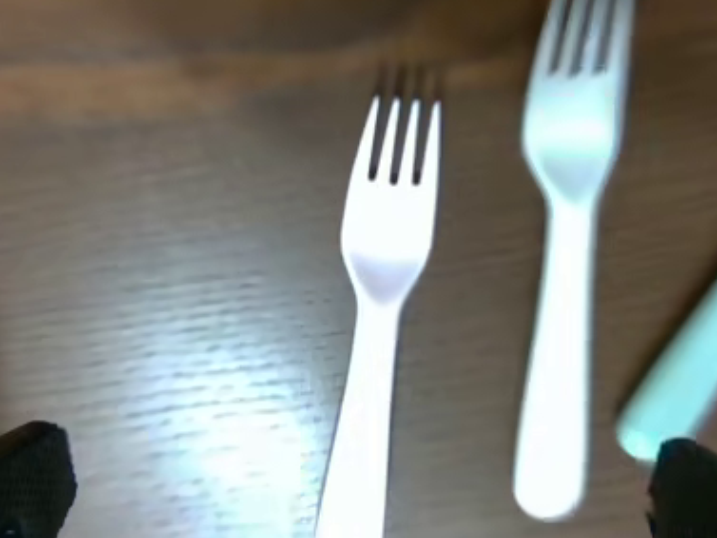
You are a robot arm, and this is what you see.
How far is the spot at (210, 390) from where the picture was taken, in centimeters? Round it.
Approximately 19 cm
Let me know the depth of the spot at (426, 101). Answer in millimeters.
Approximately 168 mm
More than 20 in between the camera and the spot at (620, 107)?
No
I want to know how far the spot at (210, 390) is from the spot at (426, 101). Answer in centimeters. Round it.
Approximately 11 cm
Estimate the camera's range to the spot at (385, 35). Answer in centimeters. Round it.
Approximately 16 cm
